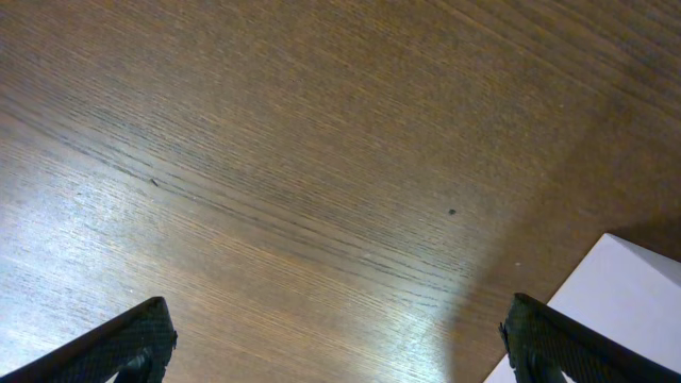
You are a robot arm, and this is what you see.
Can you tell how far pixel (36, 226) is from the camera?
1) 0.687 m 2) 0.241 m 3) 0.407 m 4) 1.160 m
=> 2) 0.241 m
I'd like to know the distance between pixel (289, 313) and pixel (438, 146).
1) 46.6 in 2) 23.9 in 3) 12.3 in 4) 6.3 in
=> 4) 6.3 in
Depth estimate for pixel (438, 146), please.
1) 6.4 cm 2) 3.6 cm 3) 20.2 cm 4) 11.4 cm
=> 3) 20.2 cm
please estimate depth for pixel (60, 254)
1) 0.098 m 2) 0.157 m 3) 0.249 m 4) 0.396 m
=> 3) 0.249 m
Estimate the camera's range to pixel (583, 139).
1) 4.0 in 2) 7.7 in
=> 2) 7.7 in
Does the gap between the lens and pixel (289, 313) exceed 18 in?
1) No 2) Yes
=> 1) No
